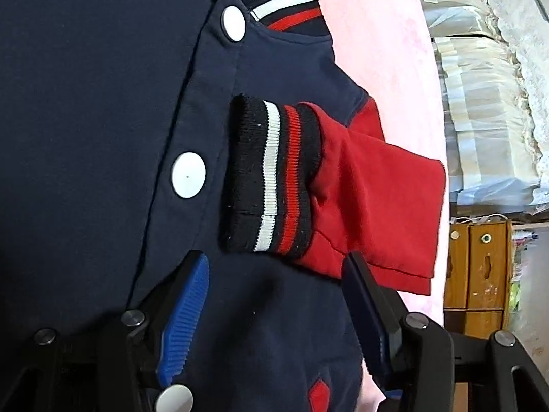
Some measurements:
If you stretched a string from the cuff at [273, 162] straight to the navy garment at [51, 52], how long would it be?
a) 3.6 inches b) 5.4 inches
a
What's the z-distance of the cuff at [273, 162] from the camera?
a) 1.2 inches b) 2.4 inches c) 0.6 inches d) 5.0 inches
d
What's the z-distance of the navy garment at [51, 52] from the camera?
a) 2.4 inches b) 1.1 inches
a
